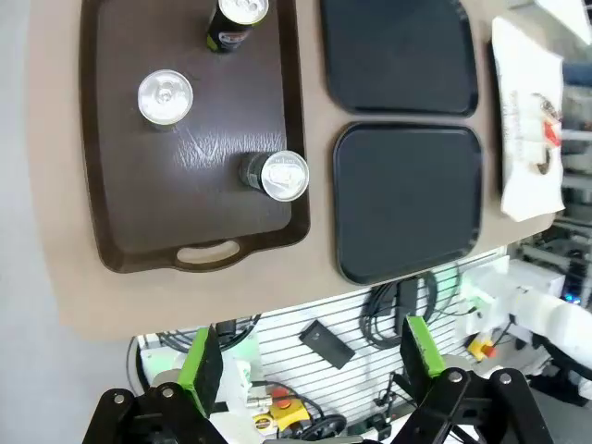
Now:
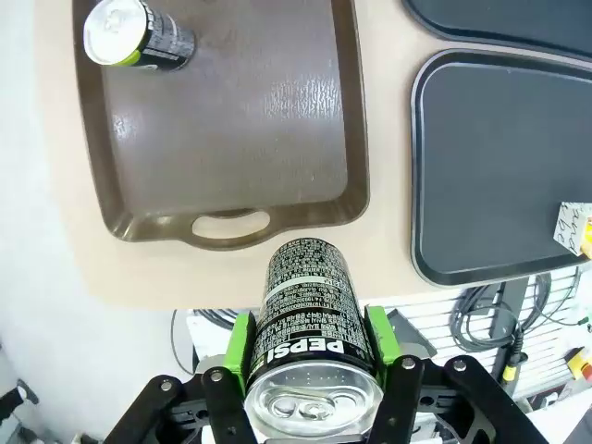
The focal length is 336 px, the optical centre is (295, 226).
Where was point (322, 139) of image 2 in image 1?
hidden
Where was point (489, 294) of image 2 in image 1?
[389, 298]
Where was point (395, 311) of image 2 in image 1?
[316, 321]
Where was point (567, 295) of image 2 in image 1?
[453, 292]
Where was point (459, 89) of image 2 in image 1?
[363, 147]
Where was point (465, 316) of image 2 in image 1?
[373, 318]
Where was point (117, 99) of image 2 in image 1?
[114, 150]
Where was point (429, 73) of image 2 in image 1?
[344, 138]
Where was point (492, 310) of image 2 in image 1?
[393, 310]
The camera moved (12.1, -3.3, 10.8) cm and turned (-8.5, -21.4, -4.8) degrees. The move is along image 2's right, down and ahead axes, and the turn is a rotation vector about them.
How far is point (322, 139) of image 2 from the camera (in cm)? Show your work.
Match in image 1: hidden, so can't triangulate
Depth by eye ≈ 31.9 cm
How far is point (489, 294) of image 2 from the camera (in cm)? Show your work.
Match in image 1: (389, 298)
Lens distortion: too large to triangulate
Depth by eye ≈ 54.6 cm
